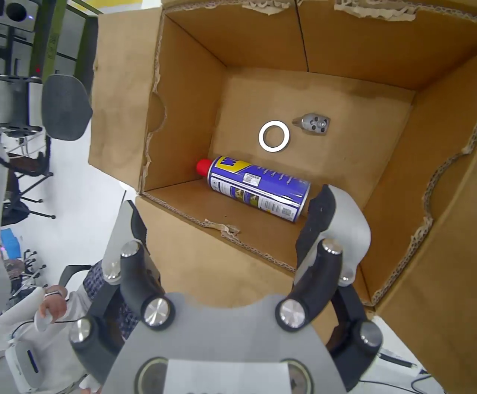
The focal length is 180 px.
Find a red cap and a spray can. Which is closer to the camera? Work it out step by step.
Red cap: at (202, 167), depth ≈ 32.3 cm
Spray can: at (277, 193), depth ≈ 25.4 cm
Depths: 25.4 < 32.3
Closer to the camera: spray can
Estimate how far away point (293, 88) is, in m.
0.274
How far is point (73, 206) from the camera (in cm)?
180.2
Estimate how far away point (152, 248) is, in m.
0.257
